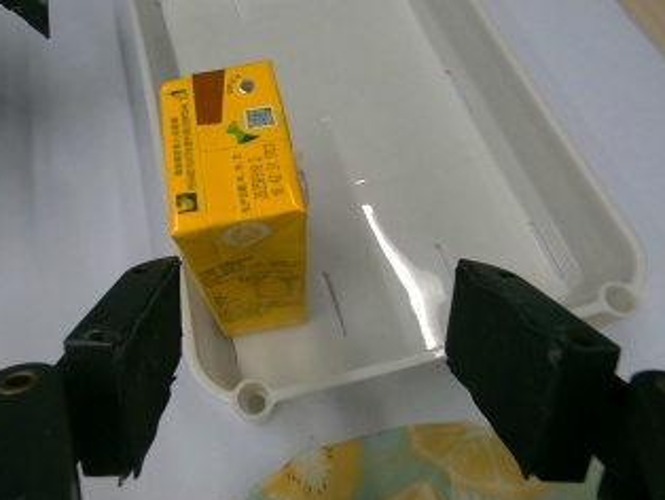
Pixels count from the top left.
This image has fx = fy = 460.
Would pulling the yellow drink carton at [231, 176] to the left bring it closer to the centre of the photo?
no
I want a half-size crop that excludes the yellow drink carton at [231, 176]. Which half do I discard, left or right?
left
